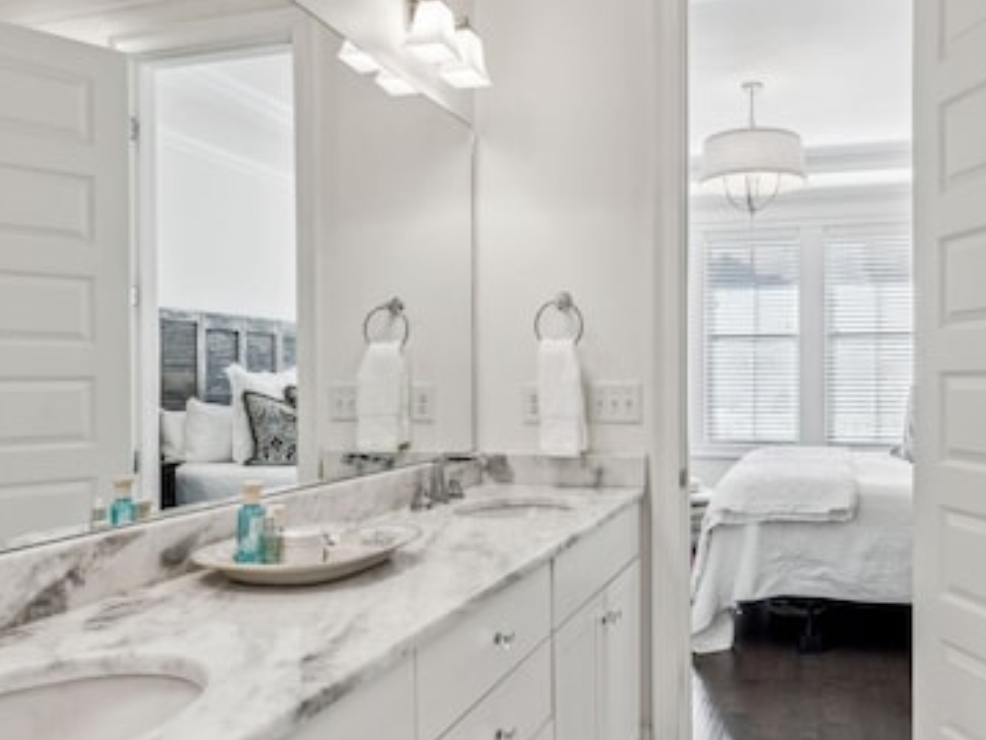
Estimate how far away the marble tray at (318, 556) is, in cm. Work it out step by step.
Edges: (191, 556), (398, 552)
Actual size: about 35.8 cm
Size in the image = sqrt((398 - 191)^2 + (556 - 552)^2) = 207 px
Focal length: about 830 px
Depth = focal length * actual size / size in the image = 830 * 35.8 / 207 = 143.5 cm
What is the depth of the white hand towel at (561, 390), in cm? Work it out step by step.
Edges: (559, 337), (563, 458)
Actual size: about 35.5 cm
Size in the image = sqrt((563 - 559)^2 + (458 - 337)^2) = 121 px
Depth = focal length * actual size / size in the image = 830 * 35.5 / 121 = 243.5 cm
